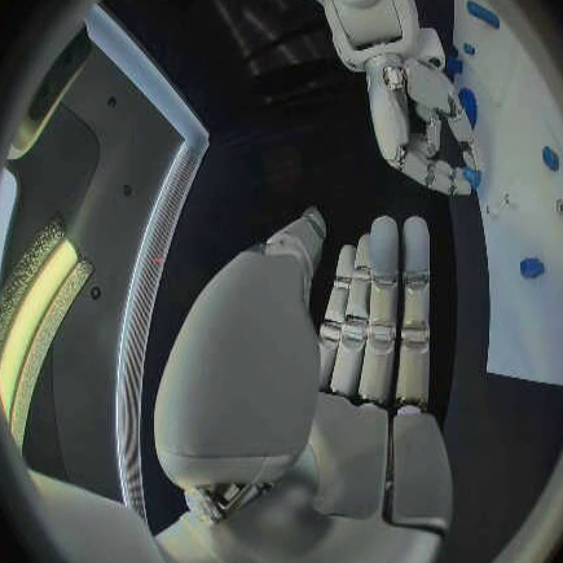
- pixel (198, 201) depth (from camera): 128 centimetres
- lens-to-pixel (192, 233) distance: 119 centimetres
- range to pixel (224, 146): 133 centimetres
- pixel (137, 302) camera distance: 119 centimetres
